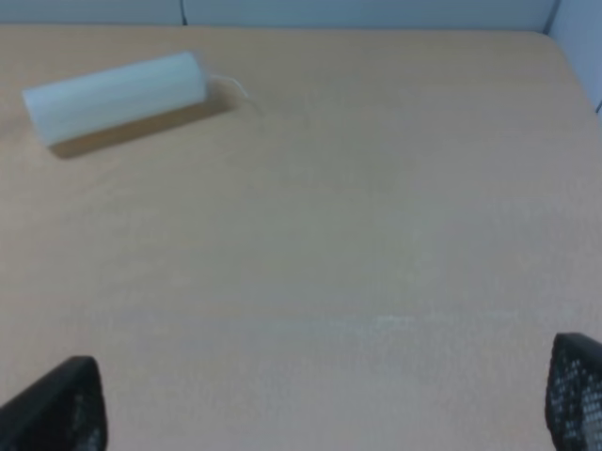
Query: Set the gripper width for the white tube: how wide is it? Measure in cm.
Result: 4.5 cm
Query: Guess the length of the white tube. Measure in cm.
Result: 14.5 cm
